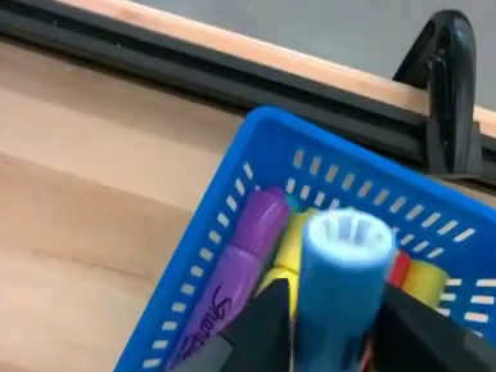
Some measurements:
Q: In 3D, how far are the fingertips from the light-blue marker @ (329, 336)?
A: about 2.6 cm
